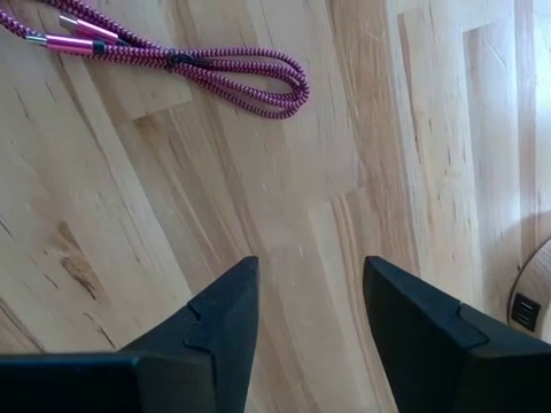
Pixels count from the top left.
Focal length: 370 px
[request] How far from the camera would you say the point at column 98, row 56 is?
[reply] Approximately 17.3 cm.
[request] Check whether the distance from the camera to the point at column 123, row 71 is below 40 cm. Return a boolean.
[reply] True
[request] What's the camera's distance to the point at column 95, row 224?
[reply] Depth: 20.8 cm.
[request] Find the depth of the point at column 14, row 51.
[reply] That's 17.3 cm.
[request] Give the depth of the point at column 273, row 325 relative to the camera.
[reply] 26.6 cm, roughly.
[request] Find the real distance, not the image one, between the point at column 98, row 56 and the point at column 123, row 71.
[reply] Best guess: 1.7 cm.
